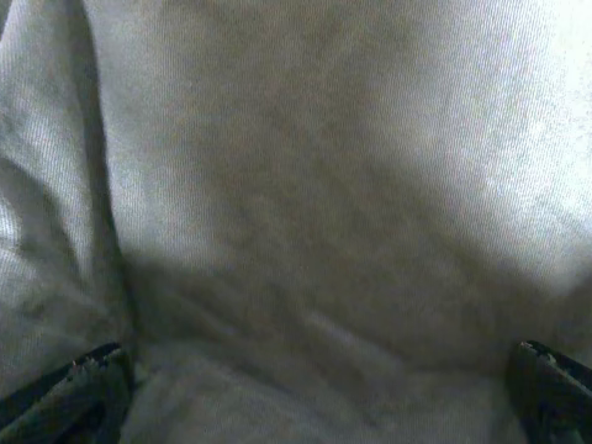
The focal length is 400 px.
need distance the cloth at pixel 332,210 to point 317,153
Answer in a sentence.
Measured point to point, the cloth at pixel 332,210 and point 317,153 are 1.4cm apart.
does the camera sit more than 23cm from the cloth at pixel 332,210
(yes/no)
no
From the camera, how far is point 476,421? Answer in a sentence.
Point 476,421 has a depth from the camera of 9.1cm.
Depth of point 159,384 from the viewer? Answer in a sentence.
Point 159,384 lies at roughly 10.1cm from the camera.
